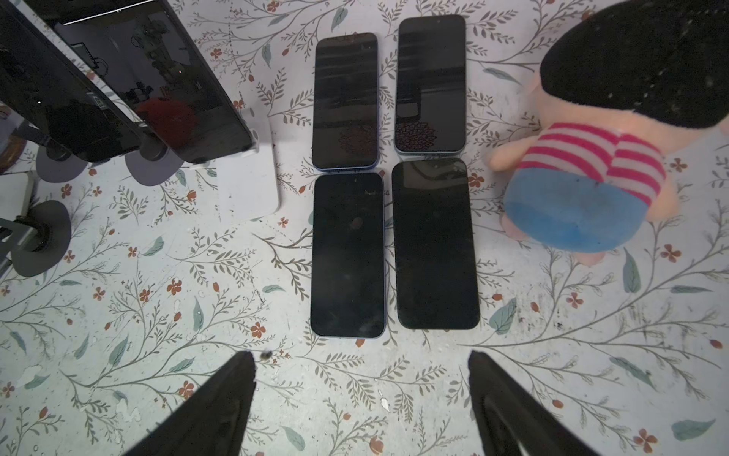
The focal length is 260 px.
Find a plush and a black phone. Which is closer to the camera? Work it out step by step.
Plush: at (628, 87), depth: about 16.2 cm
Black phone: at (347, 243), depth: about 24.7 cm
Compare the depths: 16.2 < 24.7
Closer: plush
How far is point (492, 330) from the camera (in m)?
0.22
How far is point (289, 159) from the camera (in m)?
0.28
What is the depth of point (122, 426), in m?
0.25
